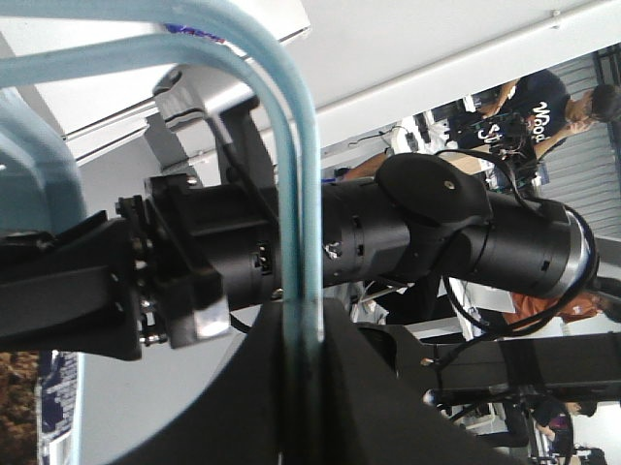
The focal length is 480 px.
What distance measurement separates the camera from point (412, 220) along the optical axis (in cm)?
27.0

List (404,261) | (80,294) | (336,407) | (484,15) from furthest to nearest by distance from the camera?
(484,15) > (404,261) > (80,294) > (336,407)

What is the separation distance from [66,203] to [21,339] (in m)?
0.082

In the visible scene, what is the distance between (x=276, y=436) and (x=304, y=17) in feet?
3.966

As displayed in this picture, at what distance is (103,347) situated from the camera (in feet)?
0.643

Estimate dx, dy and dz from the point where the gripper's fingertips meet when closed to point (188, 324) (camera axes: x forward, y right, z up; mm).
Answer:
(72, -45, -15)

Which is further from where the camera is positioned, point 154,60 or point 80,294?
point 80,294

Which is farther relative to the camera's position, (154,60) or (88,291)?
(88,291)

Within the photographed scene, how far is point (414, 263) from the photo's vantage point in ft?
0.929

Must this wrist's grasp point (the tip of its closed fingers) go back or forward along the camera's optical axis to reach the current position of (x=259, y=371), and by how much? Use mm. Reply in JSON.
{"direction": "back", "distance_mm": 38}

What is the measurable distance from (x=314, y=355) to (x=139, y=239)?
0.138 m

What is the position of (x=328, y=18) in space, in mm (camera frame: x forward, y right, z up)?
(1272, 76, 512)

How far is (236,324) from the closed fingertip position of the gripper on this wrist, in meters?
0.172

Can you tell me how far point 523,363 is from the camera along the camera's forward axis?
0.408m

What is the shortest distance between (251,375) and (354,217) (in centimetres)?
18.3

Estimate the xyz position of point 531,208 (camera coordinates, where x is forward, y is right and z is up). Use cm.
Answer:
(30.0, 14.5, 0.2)

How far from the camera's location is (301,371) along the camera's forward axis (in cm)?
9.6

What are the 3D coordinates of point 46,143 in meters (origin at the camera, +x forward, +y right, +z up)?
(0.223, -0.118, 0.032)

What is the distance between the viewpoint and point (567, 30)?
1.137m

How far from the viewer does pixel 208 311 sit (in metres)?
0.194

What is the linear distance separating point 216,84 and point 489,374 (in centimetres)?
34.1

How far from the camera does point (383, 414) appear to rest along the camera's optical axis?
71 mm

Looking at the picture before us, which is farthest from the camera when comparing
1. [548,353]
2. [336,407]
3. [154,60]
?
[548,353]

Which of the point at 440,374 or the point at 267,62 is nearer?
the point at 267,62

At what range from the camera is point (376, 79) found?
4.288ft

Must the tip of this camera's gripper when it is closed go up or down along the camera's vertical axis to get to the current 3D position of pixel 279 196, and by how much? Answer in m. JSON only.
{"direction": "up", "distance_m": 0.034}

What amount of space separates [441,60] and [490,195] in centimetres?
104.2
